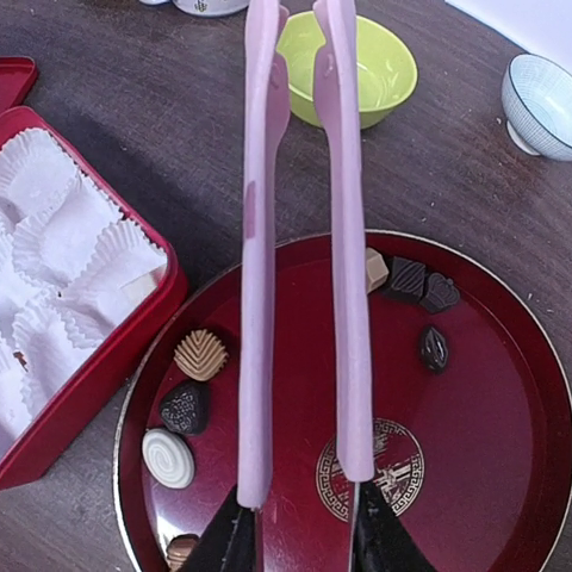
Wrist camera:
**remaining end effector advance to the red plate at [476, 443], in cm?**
11.6

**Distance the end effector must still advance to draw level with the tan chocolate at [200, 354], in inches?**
4.9

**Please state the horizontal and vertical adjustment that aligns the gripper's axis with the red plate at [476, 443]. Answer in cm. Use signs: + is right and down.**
(11.9, 11.0)

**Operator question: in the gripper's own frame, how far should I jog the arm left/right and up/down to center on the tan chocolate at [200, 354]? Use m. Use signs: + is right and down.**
(-0.057, 0.038)

